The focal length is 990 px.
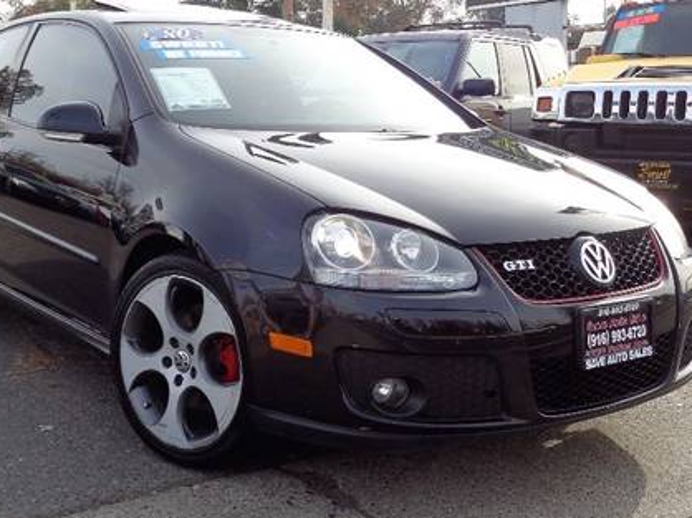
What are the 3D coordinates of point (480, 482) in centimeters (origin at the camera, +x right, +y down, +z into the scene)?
(43, 70, 321)

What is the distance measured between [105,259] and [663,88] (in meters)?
4.51

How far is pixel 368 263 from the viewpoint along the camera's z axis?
289 cm

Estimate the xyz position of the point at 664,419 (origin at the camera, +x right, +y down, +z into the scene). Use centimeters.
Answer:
(120, 60, 382)

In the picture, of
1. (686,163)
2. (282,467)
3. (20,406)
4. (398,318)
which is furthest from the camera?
(686,163)

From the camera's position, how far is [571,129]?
718cm

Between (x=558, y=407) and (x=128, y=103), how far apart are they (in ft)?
6.28

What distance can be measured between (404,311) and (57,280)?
180 cm

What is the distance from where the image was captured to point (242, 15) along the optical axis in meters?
4.65

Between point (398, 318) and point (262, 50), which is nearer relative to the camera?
point (398, 318)

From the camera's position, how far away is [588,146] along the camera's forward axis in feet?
23.3

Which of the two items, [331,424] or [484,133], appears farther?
[484,133]

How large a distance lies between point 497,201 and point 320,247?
62 centimetres

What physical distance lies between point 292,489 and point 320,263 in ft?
2.49

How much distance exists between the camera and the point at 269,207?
119 inches

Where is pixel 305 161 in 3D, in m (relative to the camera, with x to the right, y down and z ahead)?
(-0.14, -0.33, 3.28)

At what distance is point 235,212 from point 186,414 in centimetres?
72

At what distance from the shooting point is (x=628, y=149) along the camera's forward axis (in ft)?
22.7

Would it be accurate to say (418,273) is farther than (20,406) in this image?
No

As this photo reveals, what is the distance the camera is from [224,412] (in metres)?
3.16

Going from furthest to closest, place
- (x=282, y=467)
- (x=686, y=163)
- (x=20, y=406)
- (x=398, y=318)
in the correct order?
(x=686, y=163) → (x=20, y=406) → (x=282, y=467) → (x=398, y=318)

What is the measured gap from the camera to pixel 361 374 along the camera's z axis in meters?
2.86

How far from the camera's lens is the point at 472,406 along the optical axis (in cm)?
290
